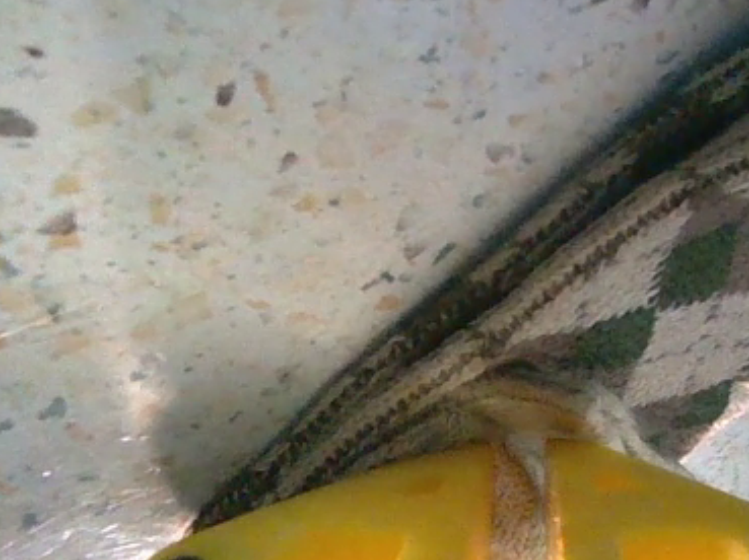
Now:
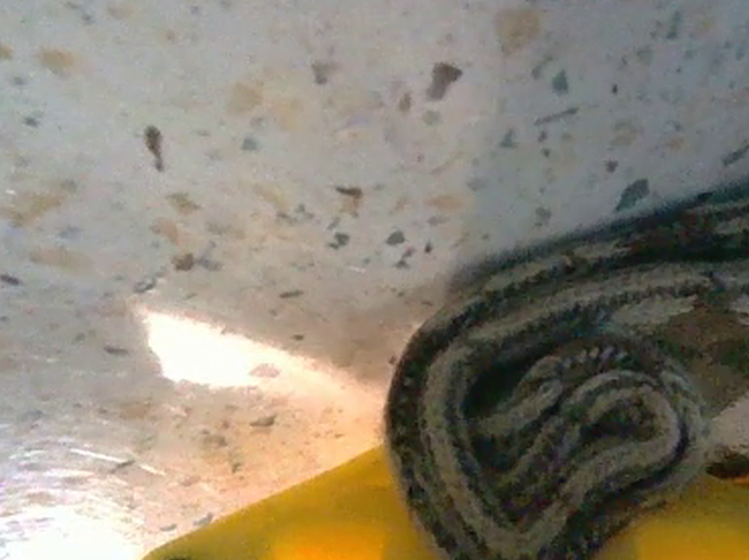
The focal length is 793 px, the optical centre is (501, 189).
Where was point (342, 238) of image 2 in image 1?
out of view
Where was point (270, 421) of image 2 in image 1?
[70, 223]
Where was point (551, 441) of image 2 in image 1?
moved
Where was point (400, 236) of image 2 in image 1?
out of view
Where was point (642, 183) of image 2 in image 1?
out of view
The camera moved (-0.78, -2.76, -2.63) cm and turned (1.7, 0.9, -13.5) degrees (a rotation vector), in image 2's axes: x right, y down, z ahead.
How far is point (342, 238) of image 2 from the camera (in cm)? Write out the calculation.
In image 1: out of view, so can't triangulate
Depth by eye ≈ 6.8 cm
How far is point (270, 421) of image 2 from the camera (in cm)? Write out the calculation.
In image 1: (70, 223)
Lens distortion: small
Corrected for the turn = (70, 223) rotated by (-1.7, -0.9, 13.5) degrees = (55, 143)
Parallax in y = 143 − 421 = -278 px
Pixels from centre = 143 − 189 = -46 px
Depth = (focal length × move down − pixels from centre × move ahead) ÷ parallax = (793 × (-2.76) − (-46) × (-2.63)) ÷ (-278) = (-2188.68 − 120.98) ÷ (-278) = -2309.66 ÷ (-278) = 8.3 cm
